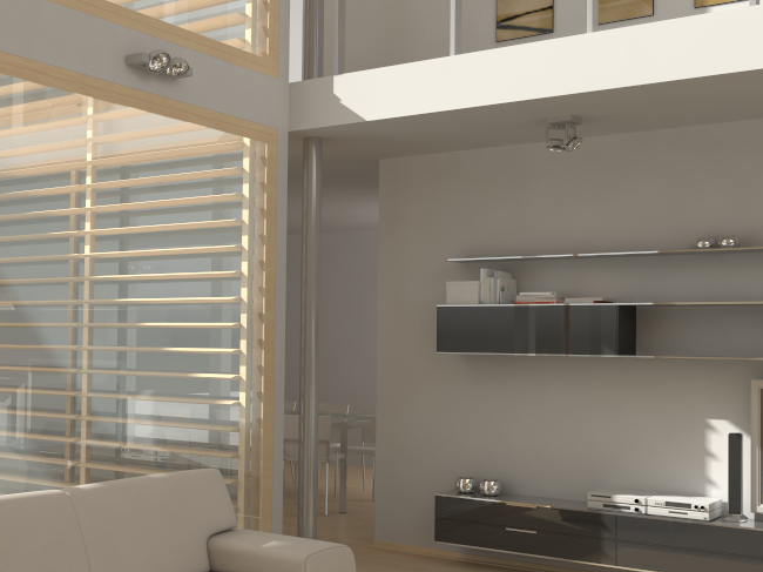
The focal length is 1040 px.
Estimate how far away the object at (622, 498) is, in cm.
608.0
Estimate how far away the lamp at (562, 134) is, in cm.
590.4
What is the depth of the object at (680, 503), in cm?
587.7
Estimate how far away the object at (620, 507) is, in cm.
607.8
